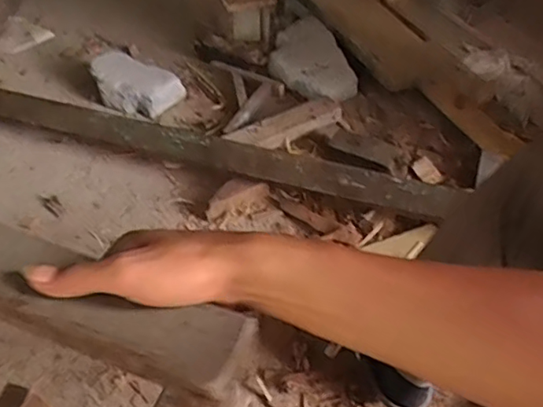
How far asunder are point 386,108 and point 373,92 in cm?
5.2

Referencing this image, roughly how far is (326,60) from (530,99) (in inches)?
18.34

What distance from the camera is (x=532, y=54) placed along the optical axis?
4.586ft

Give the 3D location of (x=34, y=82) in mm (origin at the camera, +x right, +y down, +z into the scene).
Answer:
(-575, -295, 1355)

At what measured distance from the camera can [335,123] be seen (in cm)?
123.0

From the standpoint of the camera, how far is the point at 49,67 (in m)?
1.396

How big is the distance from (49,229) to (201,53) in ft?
1.904

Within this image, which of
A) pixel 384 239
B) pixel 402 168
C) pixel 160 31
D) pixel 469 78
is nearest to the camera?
pixel 384 239

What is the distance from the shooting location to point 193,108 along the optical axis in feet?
4.226

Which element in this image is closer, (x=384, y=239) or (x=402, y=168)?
(x=384, y=239)

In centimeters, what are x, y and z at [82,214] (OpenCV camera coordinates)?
(-36.1, 2.0, 106.5)

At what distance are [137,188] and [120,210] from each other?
0.222ft

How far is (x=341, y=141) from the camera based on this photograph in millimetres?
1149

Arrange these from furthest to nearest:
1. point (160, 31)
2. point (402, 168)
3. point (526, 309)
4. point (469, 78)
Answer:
point (160, 31)
point (469, 78)
point (402, 168)
point (526, 309)

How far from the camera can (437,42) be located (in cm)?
139.5

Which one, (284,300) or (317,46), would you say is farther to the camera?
(317,46)

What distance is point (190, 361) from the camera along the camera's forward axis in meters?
0.322

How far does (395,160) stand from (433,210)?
18.5 centimetres

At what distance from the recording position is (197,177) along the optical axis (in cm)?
111.3

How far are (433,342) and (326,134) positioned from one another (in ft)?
3.049

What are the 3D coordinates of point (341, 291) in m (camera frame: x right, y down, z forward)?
(0.041, 0.051, 0.327)

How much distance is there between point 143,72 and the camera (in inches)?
49.28

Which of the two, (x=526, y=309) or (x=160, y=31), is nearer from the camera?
(x=526, y=309)
